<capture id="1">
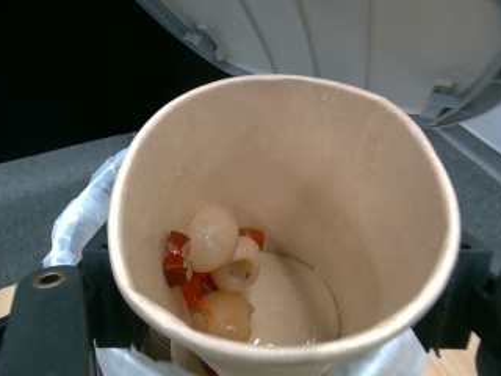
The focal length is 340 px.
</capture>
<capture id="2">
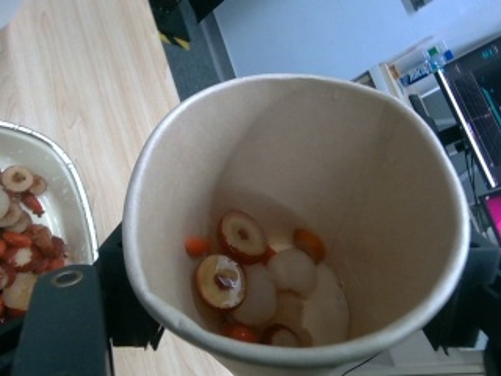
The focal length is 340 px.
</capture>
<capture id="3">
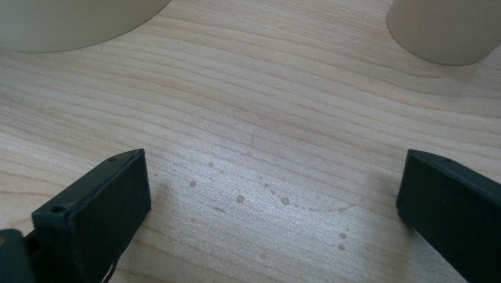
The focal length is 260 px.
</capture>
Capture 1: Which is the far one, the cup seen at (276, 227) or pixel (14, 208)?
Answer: Pixel (14, 208)
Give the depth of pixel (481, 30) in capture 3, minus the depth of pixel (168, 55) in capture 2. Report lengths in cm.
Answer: -144.0 centimetres
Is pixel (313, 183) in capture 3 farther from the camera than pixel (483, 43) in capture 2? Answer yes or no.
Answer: No
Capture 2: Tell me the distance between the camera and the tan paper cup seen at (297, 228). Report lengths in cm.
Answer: 14.4 centimetres
